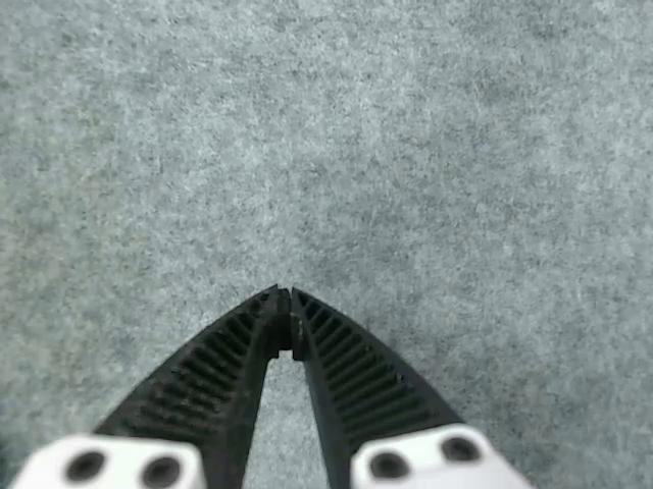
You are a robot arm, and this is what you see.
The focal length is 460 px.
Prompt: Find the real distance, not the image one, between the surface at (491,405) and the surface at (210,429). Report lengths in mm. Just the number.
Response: 110

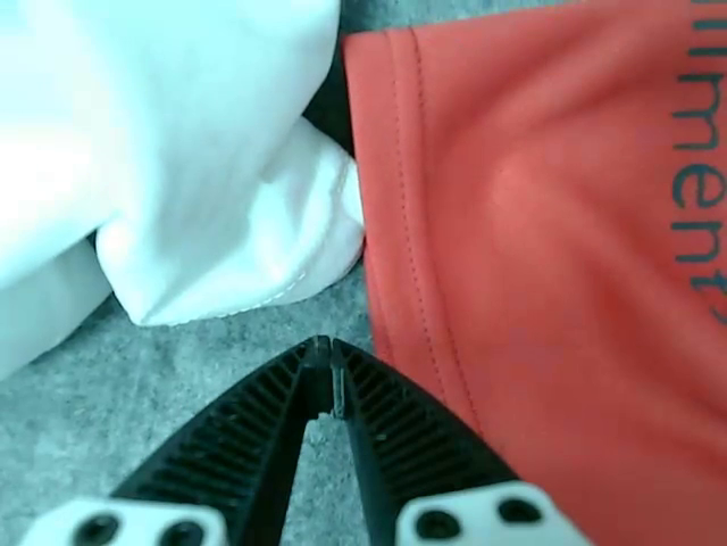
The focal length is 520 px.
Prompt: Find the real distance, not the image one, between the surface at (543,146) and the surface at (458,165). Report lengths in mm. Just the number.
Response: 22

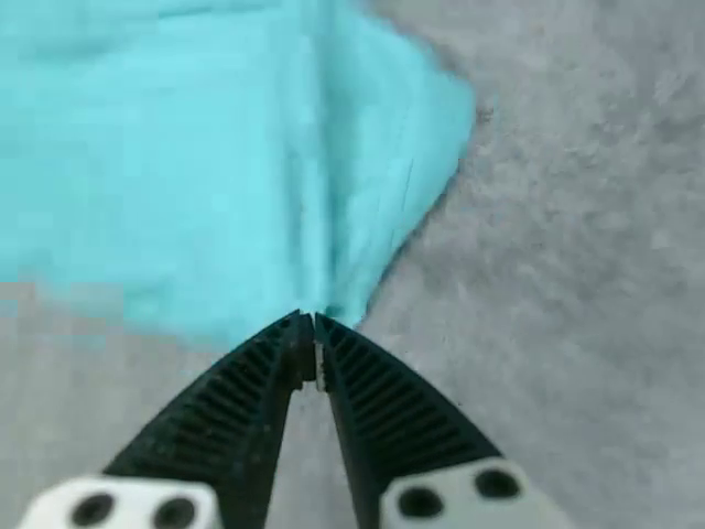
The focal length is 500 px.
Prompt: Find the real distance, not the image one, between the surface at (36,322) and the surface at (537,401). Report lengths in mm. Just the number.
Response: 193

